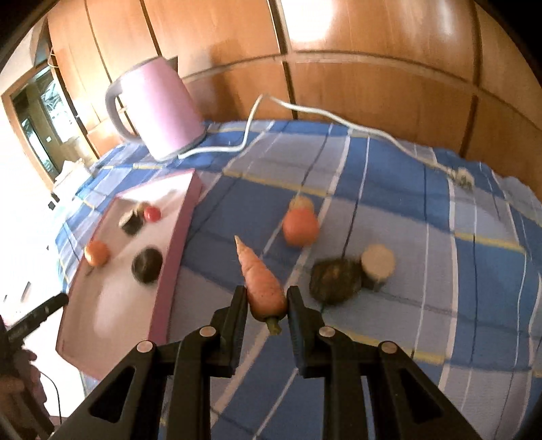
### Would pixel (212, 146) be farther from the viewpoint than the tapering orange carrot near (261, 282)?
yes

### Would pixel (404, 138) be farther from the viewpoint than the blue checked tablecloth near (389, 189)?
yes

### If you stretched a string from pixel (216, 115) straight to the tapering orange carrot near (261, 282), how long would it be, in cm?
about 52.8 cm

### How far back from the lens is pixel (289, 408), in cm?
about 11.4 cm

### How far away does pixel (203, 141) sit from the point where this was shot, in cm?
about 41.4 cm

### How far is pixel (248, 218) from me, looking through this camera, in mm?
about 245 mm

